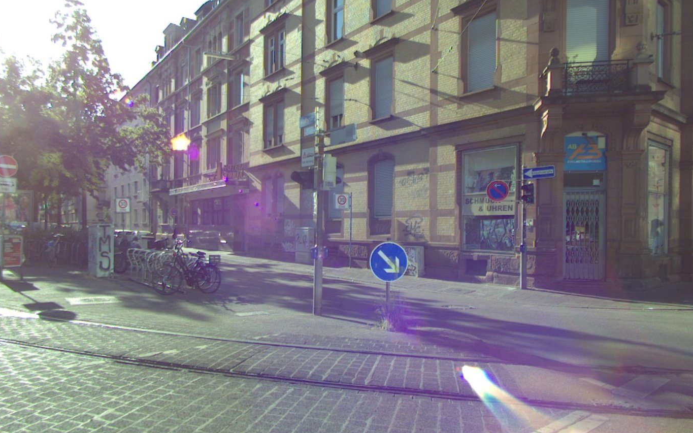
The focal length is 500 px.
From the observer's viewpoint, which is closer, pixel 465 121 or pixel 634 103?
pixel 634 103

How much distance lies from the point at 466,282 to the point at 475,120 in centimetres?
480

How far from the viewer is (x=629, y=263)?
14099mm

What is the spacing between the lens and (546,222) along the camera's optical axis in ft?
47.5

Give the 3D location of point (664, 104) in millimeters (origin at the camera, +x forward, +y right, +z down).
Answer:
(14693, 8455, -2870)

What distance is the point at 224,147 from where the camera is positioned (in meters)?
31.6

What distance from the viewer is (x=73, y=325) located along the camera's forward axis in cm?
788

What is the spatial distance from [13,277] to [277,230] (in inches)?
526

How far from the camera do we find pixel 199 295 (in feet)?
40.4

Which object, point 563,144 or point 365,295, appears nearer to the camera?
point 365,295

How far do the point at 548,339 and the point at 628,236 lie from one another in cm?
476

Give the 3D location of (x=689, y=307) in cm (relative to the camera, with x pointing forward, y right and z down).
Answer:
(1159, 719, 187)

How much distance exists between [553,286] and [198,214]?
97.7 ft

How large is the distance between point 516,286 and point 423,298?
10.7 ft

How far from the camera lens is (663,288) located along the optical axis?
13979 mm

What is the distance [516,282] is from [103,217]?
60483mm

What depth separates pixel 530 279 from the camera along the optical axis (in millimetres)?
14567

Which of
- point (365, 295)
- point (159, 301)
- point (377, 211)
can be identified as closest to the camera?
point (159, 301)

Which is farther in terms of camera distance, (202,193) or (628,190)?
(202,193)

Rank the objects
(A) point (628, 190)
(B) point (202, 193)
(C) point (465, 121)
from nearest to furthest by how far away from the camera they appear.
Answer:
(A) point (628, 190), (C) point (465, 121), (B) point (202, 193)

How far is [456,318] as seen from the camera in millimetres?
9652

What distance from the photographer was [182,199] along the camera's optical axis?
39.2 m

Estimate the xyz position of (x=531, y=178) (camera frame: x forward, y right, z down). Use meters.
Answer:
(14.43, 4.96, -0.99)
